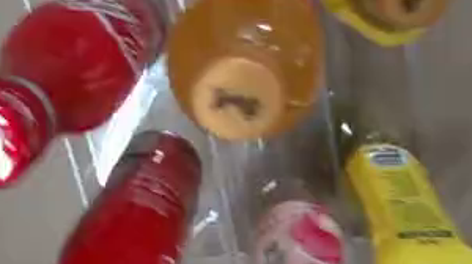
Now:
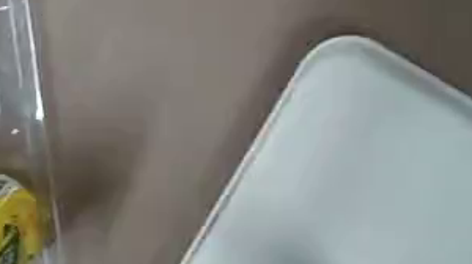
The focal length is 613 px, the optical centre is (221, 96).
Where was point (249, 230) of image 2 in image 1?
out of view
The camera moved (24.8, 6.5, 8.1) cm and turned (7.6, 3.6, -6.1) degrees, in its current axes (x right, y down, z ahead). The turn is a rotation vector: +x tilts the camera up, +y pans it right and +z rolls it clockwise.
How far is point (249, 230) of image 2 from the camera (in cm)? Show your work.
Same point in image 1: out of view, so can't triangulate
Depth by eye ≈ 42.8 cm
